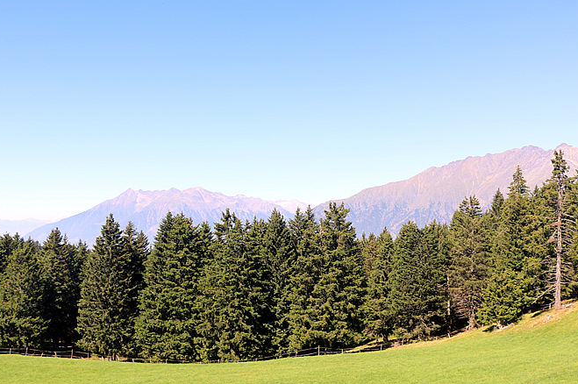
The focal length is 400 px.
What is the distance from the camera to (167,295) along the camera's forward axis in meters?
51.8

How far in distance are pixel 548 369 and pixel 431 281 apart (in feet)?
101

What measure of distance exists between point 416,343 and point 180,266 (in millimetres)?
35830

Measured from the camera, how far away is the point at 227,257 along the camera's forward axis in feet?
168

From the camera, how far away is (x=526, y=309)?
2229 inches

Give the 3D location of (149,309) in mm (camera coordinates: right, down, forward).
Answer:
(-18340, 15663, 52176)

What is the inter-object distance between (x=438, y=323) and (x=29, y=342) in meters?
64.3

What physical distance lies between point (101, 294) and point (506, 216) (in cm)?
5975

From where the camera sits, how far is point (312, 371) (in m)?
38.6

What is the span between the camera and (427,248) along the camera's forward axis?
60430 millimetres

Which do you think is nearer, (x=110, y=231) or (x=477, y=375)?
(x=477, y=375)

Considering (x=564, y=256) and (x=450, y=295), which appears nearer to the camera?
(x=564, y=256)

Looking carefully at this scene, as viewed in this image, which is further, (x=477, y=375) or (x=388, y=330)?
(x=388, y=330)

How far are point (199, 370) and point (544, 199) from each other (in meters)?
49.4

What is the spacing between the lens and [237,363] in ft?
152

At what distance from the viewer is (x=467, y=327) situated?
207 ft

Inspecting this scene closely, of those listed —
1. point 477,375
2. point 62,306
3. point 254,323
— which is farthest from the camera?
point 62,306

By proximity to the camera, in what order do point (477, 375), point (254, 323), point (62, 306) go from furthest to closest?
point (62, 306) → point (254, 323) → point (477, 375)

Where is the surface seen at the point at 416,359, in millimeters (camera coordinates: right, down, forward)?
(13249, 17560, 40454)

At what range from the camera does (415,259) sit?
6090 centimetres

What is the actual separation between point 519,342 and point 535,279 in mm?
13173

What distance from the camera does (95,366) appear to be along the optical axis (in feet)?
142

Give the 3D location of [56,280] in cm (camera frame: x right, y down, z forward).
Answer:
(-3708, 1425, 6380)
